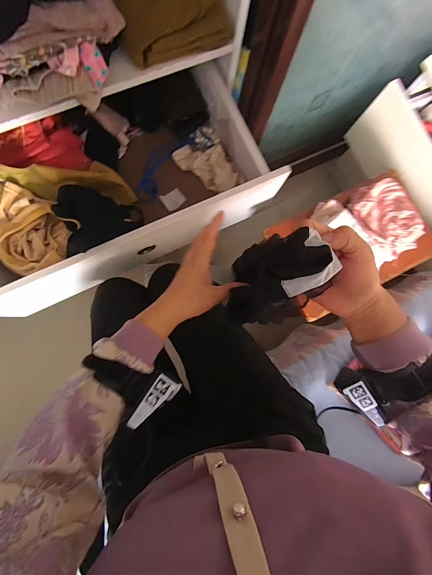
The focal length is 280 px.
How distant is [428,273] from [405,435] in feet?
1.706

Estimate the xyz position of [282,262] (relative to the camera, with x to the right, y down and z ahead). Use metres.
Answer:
(0.065, -0.024, 0.269)

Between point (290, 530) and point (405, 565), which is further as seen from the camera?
point (290, 530)

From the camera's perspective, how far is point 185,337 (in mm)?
517

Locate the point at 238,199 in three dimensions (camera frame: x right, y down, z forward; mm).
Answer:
(45, -178, 556)

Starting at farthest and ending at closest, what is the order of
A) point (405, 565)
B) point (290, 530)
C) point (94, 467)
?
point (94, 467)
point (290, 530)
point (405, 565)

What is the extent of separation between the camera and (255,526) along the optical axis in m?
0.193

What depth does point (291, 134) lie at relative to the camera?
748mm

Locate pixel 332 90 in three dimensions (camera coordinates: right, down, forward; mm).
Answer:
(270, -458, 640)

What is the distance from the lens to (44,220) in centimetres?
54.0

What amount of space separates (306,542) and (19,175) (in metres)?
0.664

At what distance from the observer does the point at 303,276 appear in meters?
0.260

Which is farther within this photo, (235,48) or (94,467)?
(235,48)

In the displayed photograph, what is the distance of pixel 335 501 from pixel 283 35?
593mm

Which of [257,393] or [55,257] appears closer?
[257,393]

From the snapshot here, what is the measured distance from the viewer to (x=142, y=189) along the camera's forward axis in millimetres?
649

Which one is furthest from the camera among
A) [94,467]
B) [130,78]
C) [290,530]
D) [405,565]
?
[130,78]

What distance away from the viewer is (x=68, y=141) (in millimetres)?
567

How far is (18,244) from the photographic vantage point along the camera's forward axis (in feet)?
1.660

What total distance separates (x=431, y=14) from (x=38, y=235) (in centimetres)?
94.1

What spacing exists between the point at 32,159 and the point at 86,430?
1.757ft

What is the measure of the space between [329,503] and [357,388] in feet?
0.480

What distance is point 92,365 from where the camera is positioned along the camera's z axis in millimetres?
305
